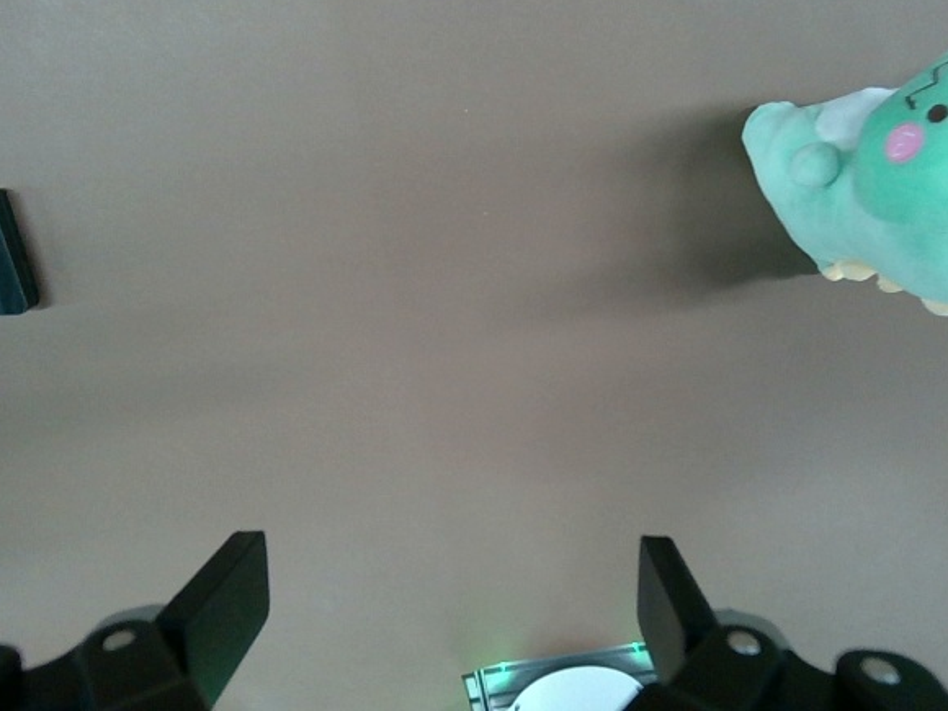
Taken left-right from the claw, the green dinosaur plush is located 19.9 cm to the right.
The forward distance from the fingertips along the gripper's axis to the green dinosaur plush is 14.4 cm.
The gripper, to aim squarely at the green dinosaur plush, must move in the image up.
